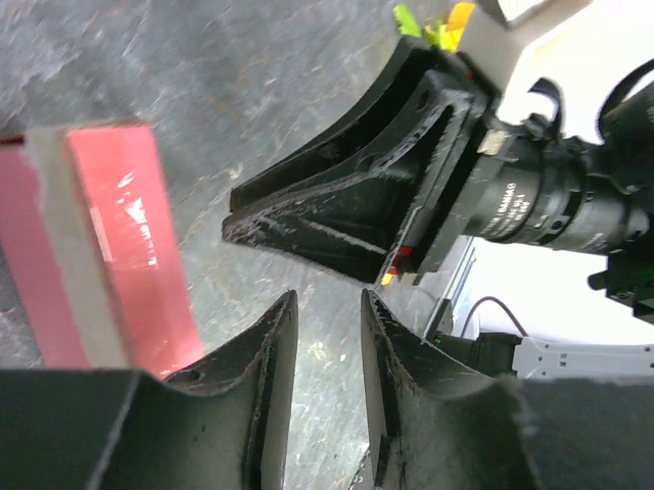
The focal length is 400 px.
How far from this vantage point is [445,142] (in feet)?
0.485

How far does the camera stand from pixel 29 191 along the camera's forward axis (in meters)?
0.123

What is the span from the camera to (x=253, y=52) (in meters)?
0.264

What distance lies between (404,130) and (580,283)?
75.6 centimetres

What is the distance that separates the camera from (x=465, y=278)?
0.799m

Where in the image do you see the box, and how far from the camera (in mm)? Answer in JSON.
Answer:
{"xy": [112, 245], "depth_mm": 110}

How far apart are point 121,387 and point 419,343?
7.2cm

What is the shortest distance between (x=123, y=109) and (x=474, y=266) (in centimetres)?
79.0

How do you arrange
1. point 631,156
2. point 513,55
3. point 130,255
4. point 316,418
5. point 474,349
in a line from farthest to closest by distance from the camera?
point 474,349 → point 316,418 → point 631,156 → point 513,55 → point 130,255

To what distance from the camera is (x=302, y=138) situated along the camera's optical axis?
1.040 feet

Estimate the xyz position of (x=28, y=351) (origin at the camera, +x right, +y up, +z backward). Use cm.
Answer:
(-12.9, -4.5, -16.7)

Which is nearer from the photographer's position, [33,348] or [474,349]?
[33,348]

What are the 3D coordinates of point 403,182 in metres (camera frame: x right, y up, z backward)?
(0.029, 0.027, -0.168)

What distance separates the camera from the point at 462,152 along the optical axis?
158mm

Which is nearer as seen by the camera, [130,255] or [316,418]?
[130,255]

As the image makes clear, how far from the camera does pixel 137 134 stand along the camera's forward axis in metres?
0.115

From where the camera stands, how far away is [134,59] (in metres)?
0.196

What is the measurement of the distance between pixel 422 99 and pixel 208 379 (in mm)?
124
